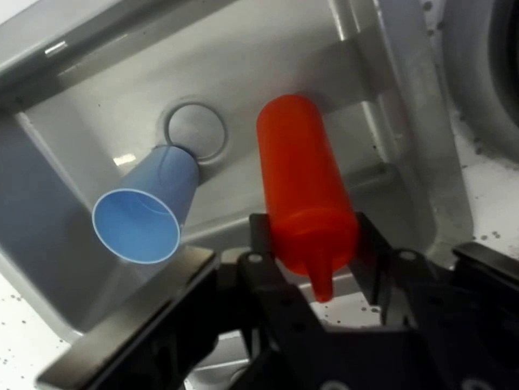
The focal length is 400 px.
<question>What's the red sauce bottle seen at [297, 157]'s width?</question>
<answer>roughly 0.033 meters</answer>
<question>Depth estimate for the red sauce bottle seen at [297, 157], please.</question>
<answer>Depth: 0.172 meters.</answer>
